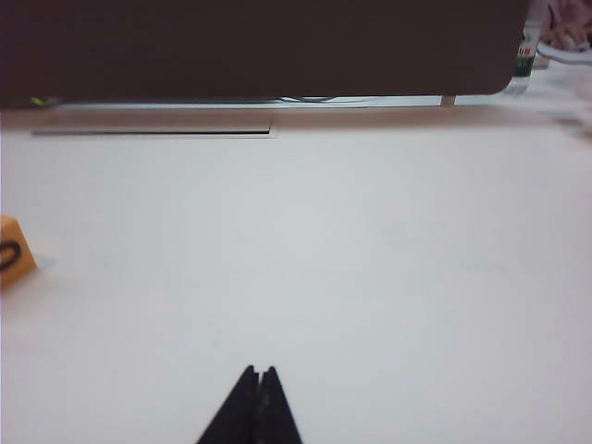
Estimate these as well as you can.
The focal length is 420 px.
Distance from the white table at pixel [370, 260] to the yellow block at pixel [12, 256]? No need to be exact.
301 millimeters
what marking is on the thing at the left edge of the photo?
a dark rounded ring shape
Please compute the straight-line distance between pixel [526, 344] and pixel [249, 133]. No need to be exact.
484 millimeters
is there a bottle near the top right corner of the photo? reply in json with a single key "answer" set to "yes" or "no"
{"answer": "yes"}
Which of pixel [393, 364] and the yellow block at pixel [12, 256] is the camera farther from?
the yellow block at pixel [12, 256]
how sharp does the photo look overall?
it's a bit soft and blurry, with little fine detail.
